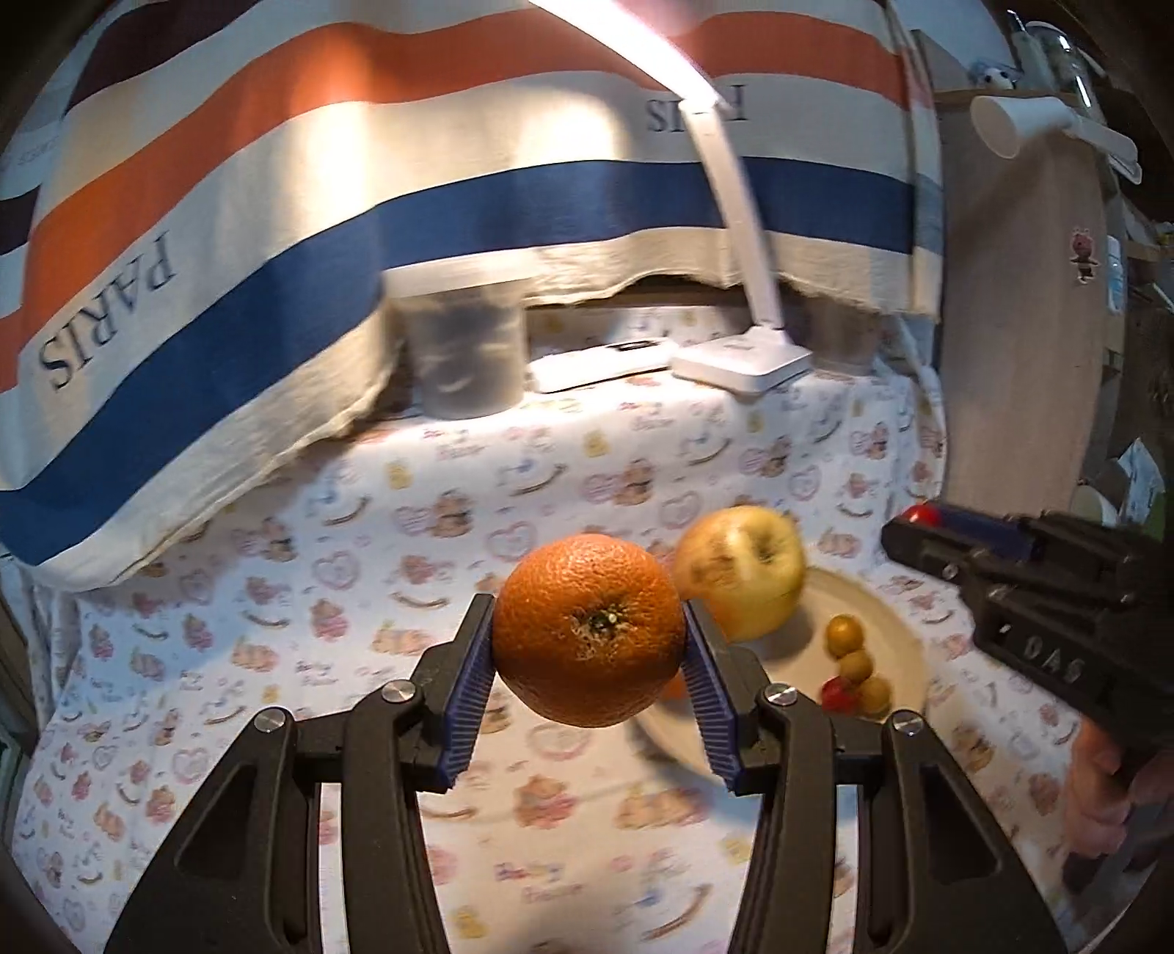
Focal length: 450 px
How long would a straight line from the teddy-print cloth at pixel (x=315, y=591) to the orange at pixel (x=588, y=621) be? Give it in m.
Roughly 0.281m.
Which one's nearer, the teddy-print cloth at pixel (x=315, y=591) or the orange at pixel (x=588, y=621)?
The orange sits closer.
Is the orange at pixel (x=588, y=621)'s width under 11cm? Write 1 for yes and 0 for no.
1
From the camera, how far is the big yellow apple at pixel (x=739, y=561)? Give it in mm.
I'd estimate 246mm.
